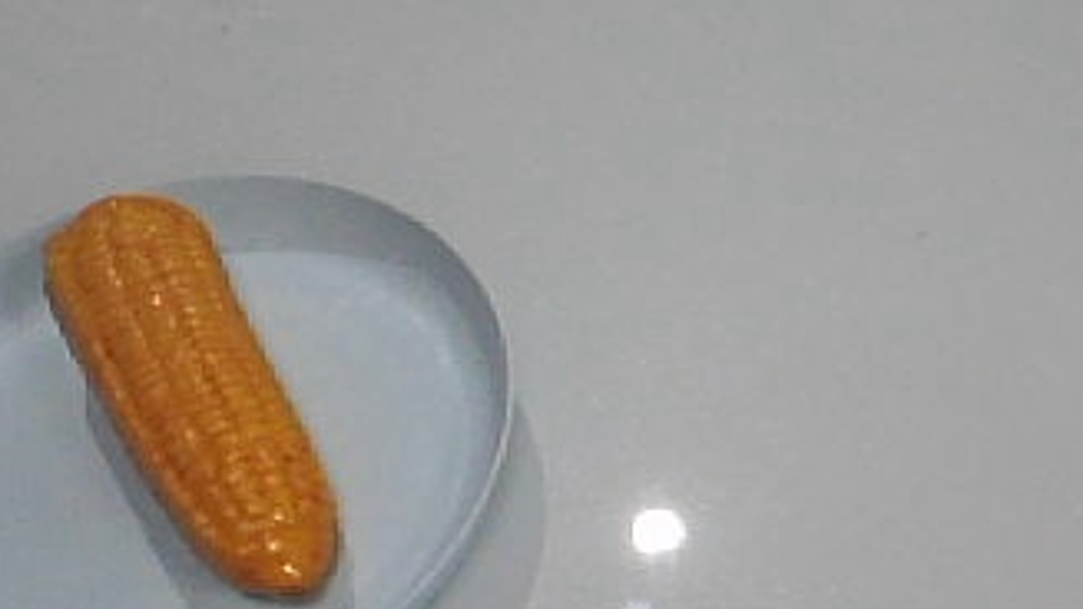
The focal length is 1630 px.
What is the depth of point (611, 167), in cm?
49.8
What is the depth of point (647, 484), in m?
0.432
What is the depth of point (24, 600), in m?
0.423
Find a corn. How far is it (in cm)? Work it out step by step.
Position in the image: (157, 326)
Opposite edges: (123, 436), (268, 365)
Size in pixels = sqrt((268 - 123)^2 + (436 - 365)^2) = 161 px
Physical size: about 3.9 cm
Depth = focal length * physical size / size in pixels = 1630 * 3.9 / 161 = 39.5 cm
